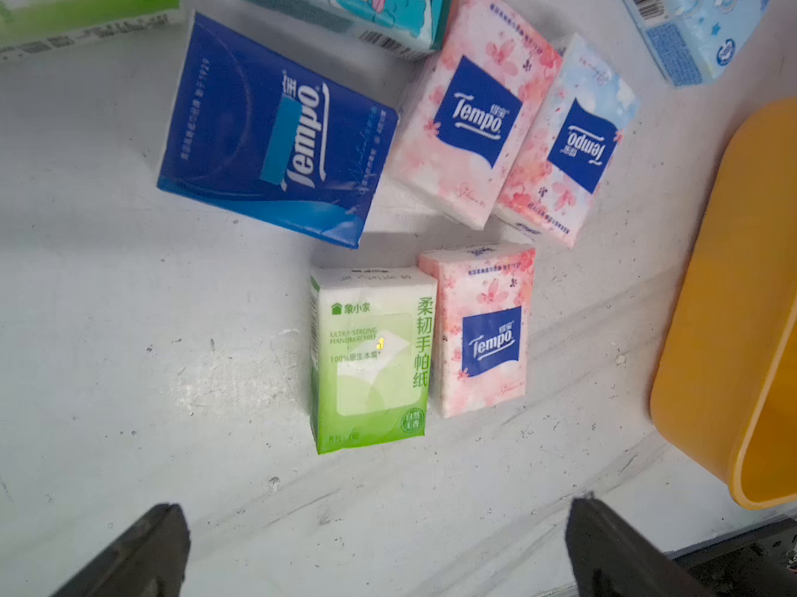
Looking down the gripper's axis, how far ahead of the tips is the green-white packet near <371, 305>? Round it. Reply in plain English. Along the tool axis, the green-white packet near <371, 305> sits beyond the tool tip by 0.08m.
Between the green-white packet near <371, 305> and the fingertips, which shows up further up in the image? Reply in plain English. In the image, the green-white packet near <371, 305> appears further up.
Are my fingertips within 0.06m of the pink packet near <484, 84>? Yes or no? no
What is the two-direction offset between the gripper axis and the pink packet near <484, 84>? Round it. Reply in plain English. The in-plane displacement from the gripper axis to the pink packet near <484, 84> amounts to 0.05m to the right and 0.08m up.
